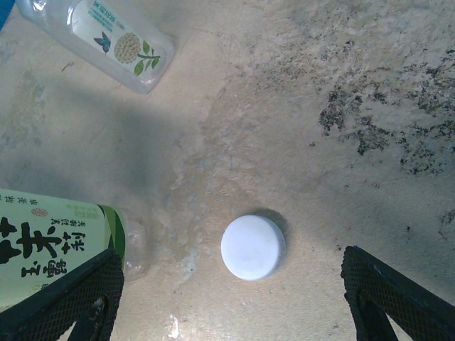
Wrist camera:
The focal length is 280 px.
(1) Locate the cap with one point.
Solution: <252, 246>
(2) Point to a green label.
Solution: <50, 245>
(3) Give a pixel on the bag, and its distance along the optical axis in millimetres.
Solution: I can't see the bag here.
